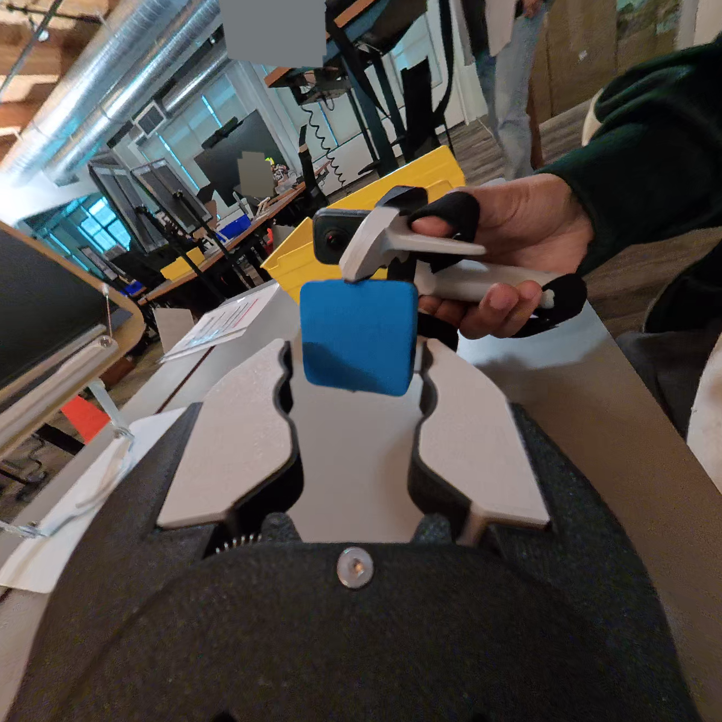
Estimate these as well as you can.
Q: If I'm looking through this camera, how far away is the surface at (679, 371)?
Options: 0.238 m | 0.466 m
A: 0.238 m
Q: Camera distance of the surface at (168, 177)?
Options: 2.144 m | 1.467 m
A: 1.467 m
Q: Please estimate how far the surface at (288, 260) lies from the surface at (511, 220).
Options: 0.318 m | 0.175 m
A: 0.318 m
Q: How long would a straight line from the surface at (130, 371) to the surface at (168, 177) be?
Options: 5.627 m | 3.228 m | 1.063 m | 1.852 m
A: 3.228 m
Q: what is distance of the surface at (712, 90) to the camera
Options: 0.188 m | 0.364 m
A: 0.188 m
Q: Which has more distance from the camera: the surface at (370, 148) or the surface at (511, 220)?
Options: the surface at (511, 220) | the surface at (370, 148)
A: the surface at (370, 148)
